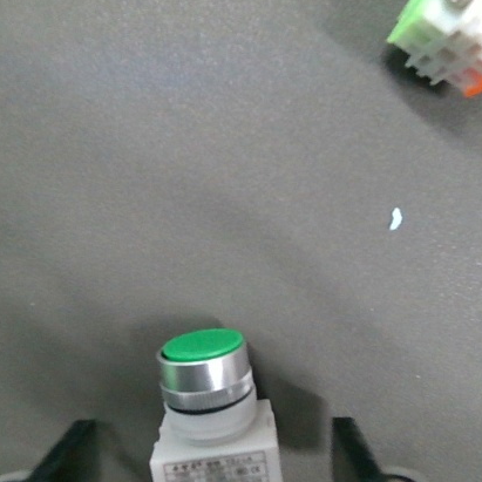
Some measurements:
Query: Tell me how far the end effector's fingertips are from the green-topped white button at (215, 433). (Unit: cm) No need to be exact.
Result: About 4 cm.
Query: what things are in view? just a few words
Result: push button, part of a white, green and orange object, white speck, grey surface, dark gripper tips
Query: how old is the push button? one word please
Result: unknown
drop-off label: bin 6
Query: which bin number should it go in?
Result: it should go in bin 6.
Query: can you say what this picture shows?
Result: a push button with a green top and white base sits on a grey surface near two dark gripper tips, with part of a white, green and orange object in the top right corner.
